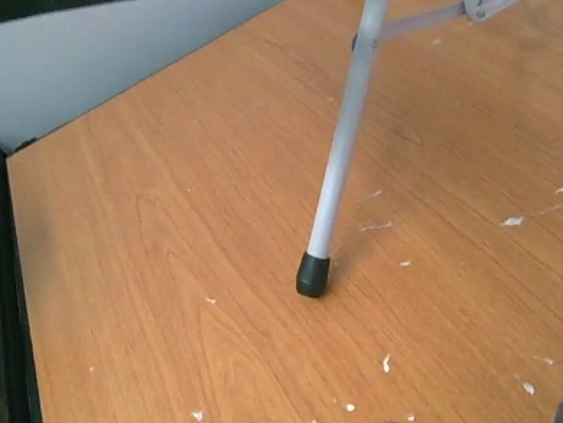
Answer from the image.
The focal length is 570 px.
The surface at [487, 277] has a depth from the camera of 33.0 cm.
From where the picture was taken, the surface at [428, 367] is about 30.6 cm away.
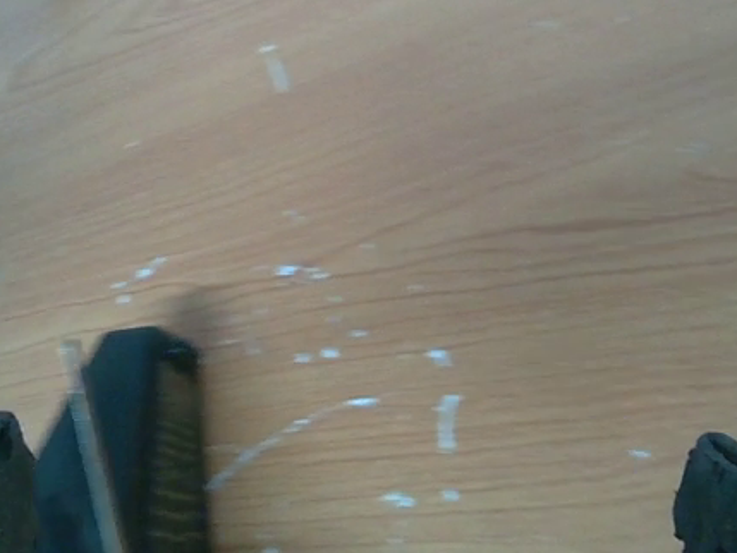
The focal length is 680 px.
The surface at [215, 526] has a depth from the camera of 27.3 cm.
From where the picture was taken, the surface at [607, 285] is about 23.9 cm away.
